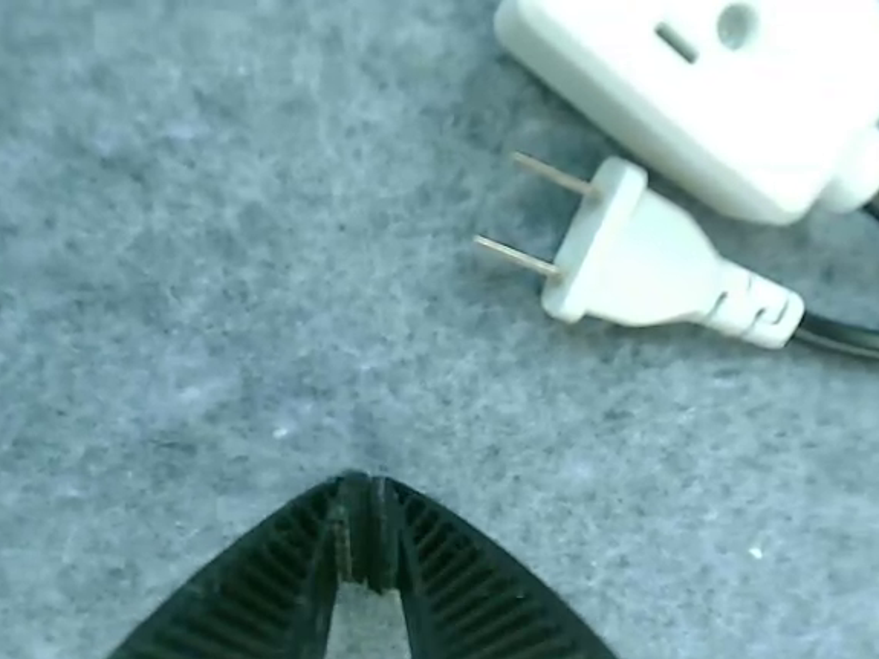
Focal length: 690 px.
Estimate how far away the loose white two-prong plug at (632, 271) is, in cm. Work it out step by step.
Actual span ≈ 1.9 cm
Endpoints: (595, 317), (682, 210)
Apparent span = sqrt((682 - 595)^2 + (317 - 210)^2) = 138 px
Depth = focal length * actual span / apparent span = 690 * 1.9 / 138 = 9.5 cm
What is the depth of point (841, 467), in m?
0.12
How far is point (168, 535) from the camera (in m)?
0.12
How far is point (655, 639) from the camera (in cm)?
13.0
